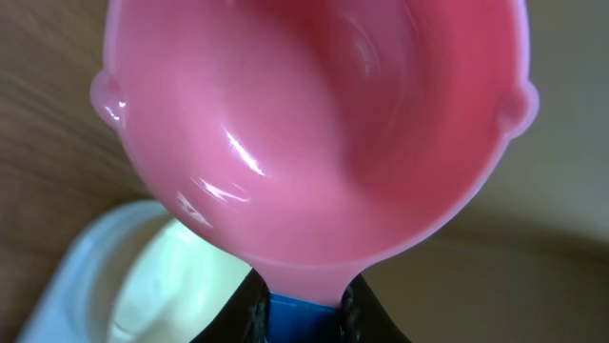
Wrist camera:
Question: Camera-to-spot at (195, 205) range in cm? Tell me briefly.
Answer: Its depth is about 8.6 centimetres.

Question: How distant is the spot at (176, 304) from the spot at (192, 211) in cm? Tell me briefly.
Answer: I get 29.6 centimetres.

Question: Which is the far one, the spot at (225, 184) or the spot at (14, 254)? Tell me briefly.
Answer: That would be the spot at (14, 254).

